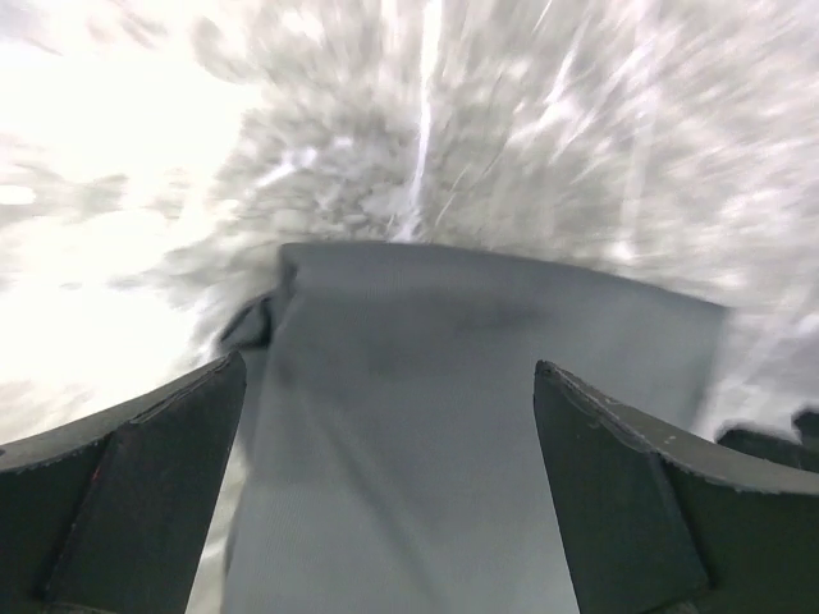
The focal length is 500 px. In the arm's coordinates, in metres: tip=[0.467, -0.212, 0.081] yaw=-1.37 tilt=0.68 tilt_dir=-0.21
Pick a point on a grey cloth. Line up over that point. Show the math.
Grey cloth: at (397, 495)
Going straight down, the gripper lands at: (344, 310)
Gap right in the picture ~ 0.024 m
Gap up in the picture ~ -0.097 m
Picture right, in the arm's axes = (cos(yaw), sin(yaw)) = (cos(-1.37), sin(-1.37)) = (0.199, -0.980)
Picture up, in the arm's axes = (-sin(yaw), cos(yaw)) = (0.980, 0.199)
Move = gap right * picture right + gap up * picture up = 0.024 * (0.199, -0.980) + (-0.097) * (0.980, 0.199) = (-0.090, -0.043) m
New position = tip + move = (0.467, -0.212) + (-0.090, -0.043) = (0.377, -0.255) m
Length of the move = sqrt((-0.090)**2 + (-0.043)**2) = 0.100 m
Already lined up (within 0.02 m)? 0.100 >= 0.02, so no
